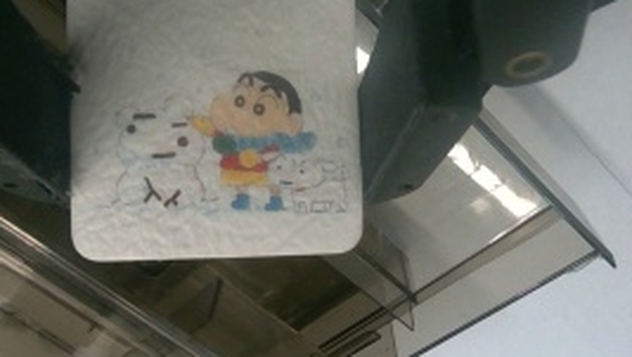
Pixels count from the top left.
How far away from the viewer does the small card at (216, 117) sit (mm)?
85
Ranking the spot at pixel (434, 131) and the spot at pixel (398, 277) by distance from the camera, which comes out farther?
spot at pixel (398, 277)
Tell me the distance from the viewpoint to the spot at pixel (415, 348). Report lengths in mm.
179
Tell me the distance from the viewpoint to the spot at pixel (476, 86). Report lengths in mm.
70
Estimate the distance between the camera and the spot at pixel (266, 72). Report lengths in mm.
85
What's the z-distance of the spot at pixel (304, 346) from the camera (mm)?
156
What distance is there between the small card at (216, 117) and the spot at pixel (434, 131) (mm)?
35
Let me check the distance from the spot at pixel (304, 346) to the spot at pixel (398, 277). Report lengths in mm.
61
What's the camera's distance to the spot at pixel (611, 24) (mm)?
185
